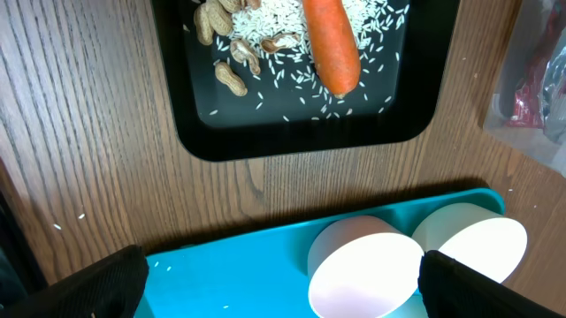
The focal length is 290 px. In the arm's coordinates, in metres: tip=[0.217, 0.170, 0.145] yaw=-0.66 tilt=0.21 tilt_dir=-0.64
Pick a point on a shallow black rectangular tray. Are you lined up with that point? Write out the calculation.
Shallow black rectangular tray: pixel (250, 132)
Spot straight below the gripper: (243, 120)
Error right in the picture: about 0.005 m
Error up in the picture: about -0.009 m
Picture right, in the arm's axes = (cos(yaw), sin(yaw)) = (cos(-0.66), sin(-0.66)) = (0.790, -0.613)
Picture up, in the arm's axes = (-sin(yaw), cos(yaw)) = (0.613, 0.790)
Move = error right * picture right + error up * picture up = 0.005 * (0.790, -0.613) + (-0.009) * (0.613, 0.790) = (-0.002, -0.010) m
New position = tip + move = (0.217, 0.170) + (-0.002, -0.010) = (0.215, 0.160) m
Length of the move = sqrt((-0.002)^2 + (-0.010)^2) = 0.010 m
Lined up (within 0.02 m)? 0.010 < 0.02, so yes
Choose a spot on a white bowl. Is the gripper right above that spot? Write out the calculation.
White bowl: pixel (480, 238)
Spot straight below the gripper: (243, 120)
Error right in the picture: about 0.224 m
Error up in the picture: about -0.117 m
Picture right, in the arm's axes = (cos(yaw), sin(yaw)) = (cos(-0.66), sin(-0.66)) = (0.790, -0.613)
Picture up, in the arm's axes = (-sin(yaw), cos(yaw)) = (0.613, 0.790)
Move = error right * picture right + error up * picture up = 0.224 * (0.790, -0.613) + (-0.117) * (0.613, 0.790) = (0.105, -0.230) m
New position = tip + move = (0.217, 0.170) + (0.105, -0.230) = (0.322, -0.060) m
Length of the move = sqrt(0.105^2 + (-0.230)^2) = 0.253 m
Lined up (within 0.02 m)? 0.253 >= 0.02, so no
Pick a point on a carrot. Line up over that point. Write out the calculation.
Carrot: pixel (332, 41)
Spot straight below the gripper: (243, 120)
Error right in the picture: about 0.059 m
Error up in the picture: about 0.061 m
Picture right, in the arm's axes = (cos(yaw), sin(yaw)) = (cos(-0.66), sin(-0.66)) = (0.790, -0.613)
Picture up, in the arm's axes = (-sin(yaw), cos(yaw)) = (0.613, 0.790)
Move = error right * picture right + error up * picture up = 0.059 * (0.790, -0.613) + 0.061 * (0.613, 0.790) = (0.084, 0.012) m
New position = tip + move = (0.217, 0.170) + (0.084, 0.012) = (0.301, 0.182) m
Length of the move = sqrt(0.084^2 + 0.012^2) = 0.085 m
Lined up before moving (within 0.02 m)? 0.085 >= 0.02, so no
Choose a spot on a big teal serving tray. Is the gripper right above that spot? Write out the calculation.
Big teal serving tray: pixel (234, 276)
Spot straight below the gripper: (243, 120)
Error right in the picture: about -0.016 m
Error up in the picture: about -0.170 m
Picture right, in the arm's axes = (cos(yaw), sin(yaw)) = (cos(-0.66), sin(-0.66)) = (0.790, -0.613)
Picture up, in the arm's axes = (-sin(yaw), cos(yaw)) = (0.613, 0.790)
Move = error right * picture right + error up * picture up = -0.016 * (0.790, -0.613) + (-0.170) * (0.613, 0.790) = (-0.117, -0.124) m
New position = tip + move = (0.217, 0.170) + (-0.117, -0.124) = (0.100, 0.046) m
Length of the move = sqrt((-0.117)^2 + (-0.124)^2) = 0.170 m
Lined up (within 0.02 m)? 0.170 >= 0.02, so no
